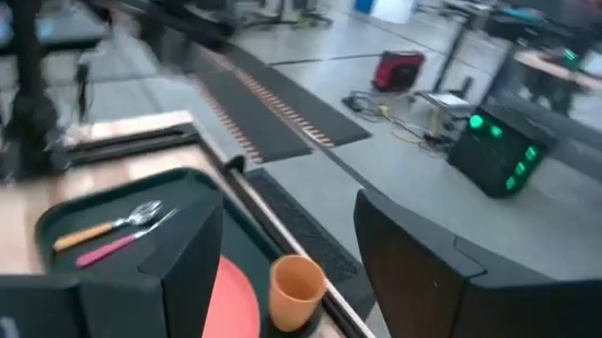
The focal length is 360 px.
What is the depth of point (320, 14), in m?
5.894
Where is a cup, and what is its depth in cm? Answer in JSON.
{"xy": [299, 287], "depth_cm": 54.5}
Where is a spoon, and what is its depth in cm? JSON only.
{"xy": [146, 212], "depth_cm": 71.5}
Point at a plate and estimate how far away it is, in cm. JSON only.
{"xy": [233, 322], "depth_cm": 54.0}
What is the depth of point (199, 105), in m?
3.076
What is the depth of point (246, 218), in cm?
73.0
